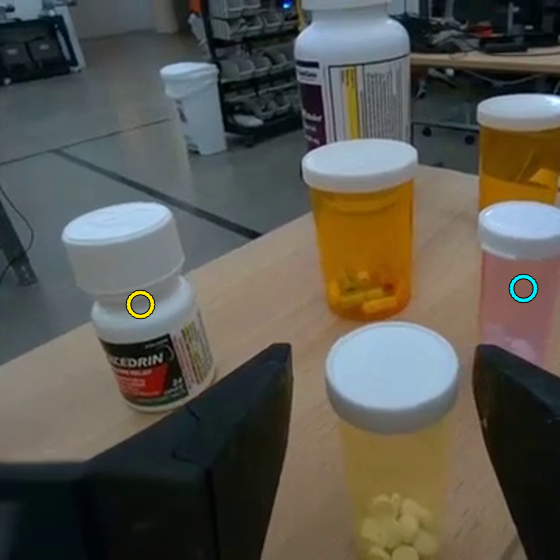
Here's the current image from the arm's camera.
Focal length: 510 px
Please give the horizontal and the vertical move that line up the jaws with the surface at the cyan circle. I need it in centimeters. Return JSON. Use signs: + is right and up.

{"right_cm": 4.3, "up_cm": 0.3}

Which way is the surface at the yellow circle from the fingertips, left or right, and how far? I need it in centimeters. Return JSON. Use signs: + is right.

{"right_cm": -7.4}

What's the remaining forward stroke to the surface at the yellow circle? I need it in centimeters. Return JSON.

{"value_cm": 4.9}

